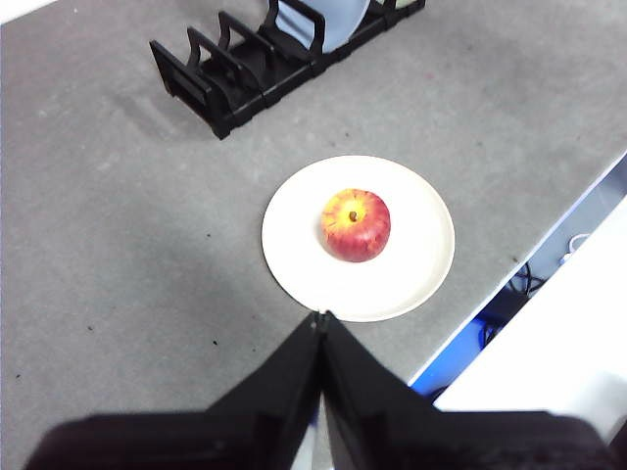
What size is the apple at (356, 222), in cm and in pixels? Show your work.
True size ~ 7.7 cm
Opposite edges: (356, 189), (356, 261)
Size in the image = 261 - 189 = 72 px
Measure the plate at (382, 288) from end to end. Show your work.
True size ~ 20.2 cm
Opposite edges: (262, 238), (454, 238)
Size in the image = 454 - 262 = 192 px
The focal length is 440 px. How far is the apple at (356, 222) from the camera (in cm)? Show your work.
Depth = focal length * true size / size in the image = 440 * 7.7 / 72 = 47.1 cm
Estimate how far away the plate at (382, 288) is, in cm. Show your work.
Depth = focal length * true size / size in the image = 440 * 20.2 / 192 = 46.3 cm
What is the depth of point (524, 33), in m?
0.652
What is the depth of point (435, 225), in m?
0.475
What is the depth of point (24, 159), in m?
0.547
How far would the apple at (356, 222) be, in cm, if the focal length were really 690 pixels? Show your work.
Depth = focal length * true size / size in the image = 690 * 7.7 / 72 = 73.8 cm
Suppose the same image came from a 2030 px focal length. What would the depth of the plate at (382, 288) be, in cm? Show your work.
Depth = focal length * true size / size in the image = 2030 * 20.2 / 192 = 213.6 cm
